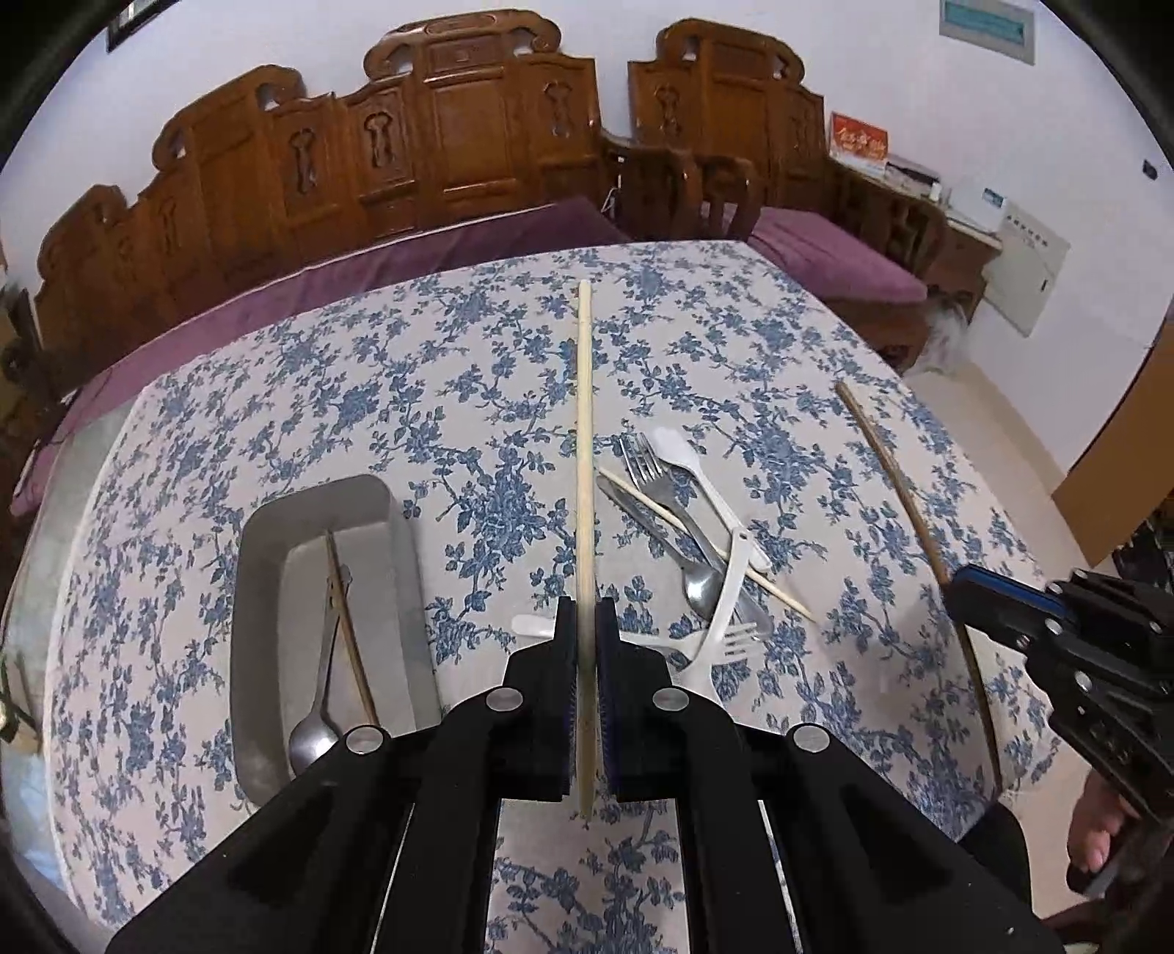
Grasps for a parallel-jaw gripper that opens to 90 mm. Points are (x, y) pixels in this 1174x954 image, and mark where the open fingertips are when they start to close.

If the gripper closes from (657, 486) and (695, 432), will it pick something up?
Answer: Yes

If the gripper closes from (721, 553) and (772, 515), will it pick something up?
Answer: No

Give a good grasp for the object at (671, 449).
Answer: [[679, 487], [713, 470]]

